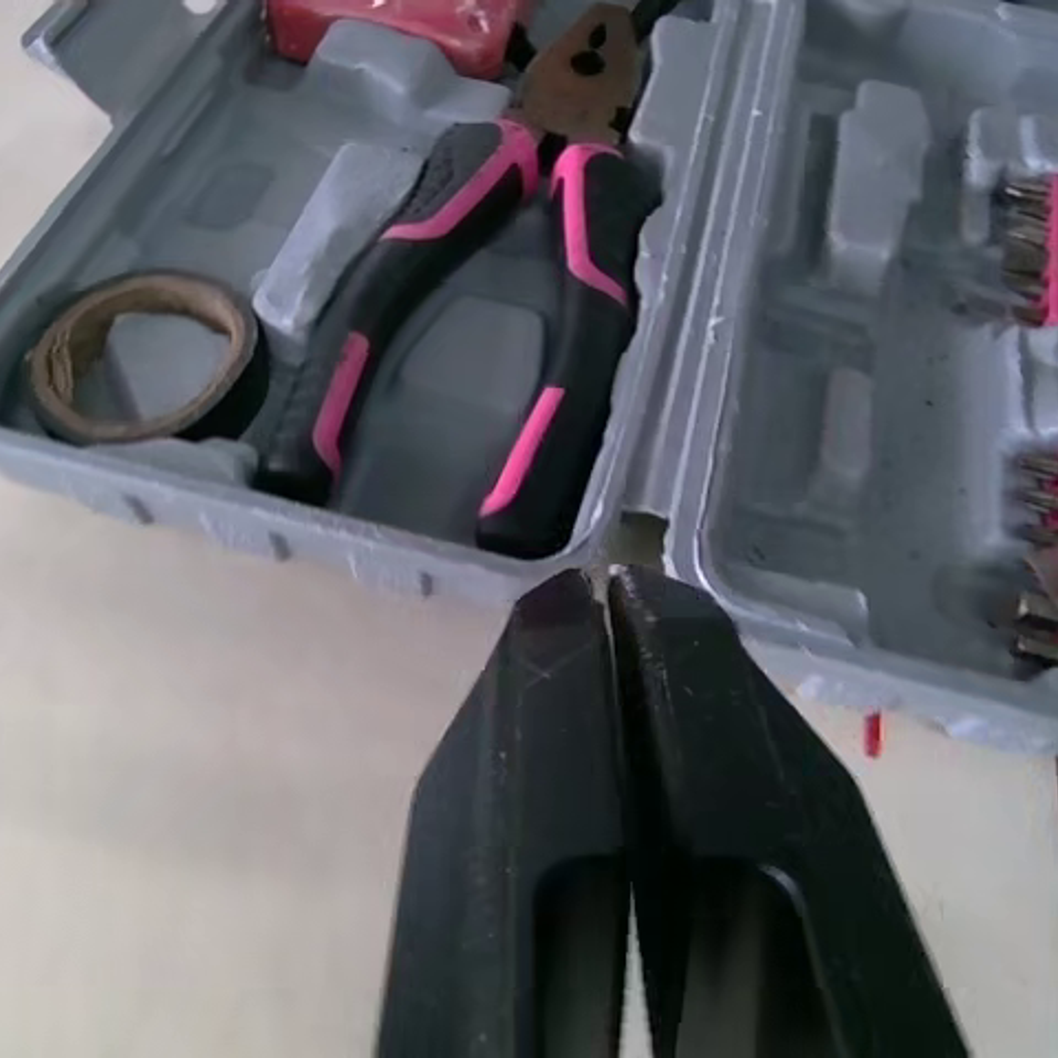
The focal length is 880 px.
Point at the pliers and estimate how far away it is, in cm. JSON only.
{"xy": [576, 93], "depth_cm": 20.5}
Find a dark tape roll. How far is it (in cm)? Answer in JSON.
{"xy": [67, 351], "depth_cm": 16.2}
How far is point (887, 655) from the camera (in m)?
0.13
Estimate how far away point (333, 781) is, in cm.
13.8
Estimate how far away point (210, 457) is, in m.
0.15
